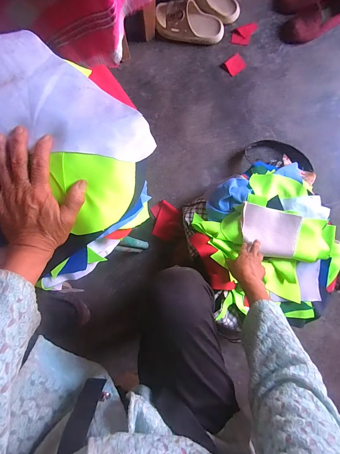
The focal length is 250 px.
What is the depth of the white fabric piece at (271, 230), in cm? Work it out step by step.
Endpoints: (240, 225), (297, 240)
Real size ≈ 16.3 cm
Apparent size = sqrt((297 - 240)^2 + (240 - 225)^2) = 59 px
Distance from the camera = focal length * real size / apparent size = 250 * 16.3 / 59 = 69.1 cm
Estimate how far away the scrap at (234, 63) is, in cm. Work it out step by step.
Endpoints: (226, 71), (242, 58)
Real size ≈ 6.5 cm
Apparent size = sqrt((242 - 226)^2 + (71 - 58)^2) = 21 px
Distance from the camera = focal length * real size / apparent size = 250 * 6.5 / 21 = 77.4 cm
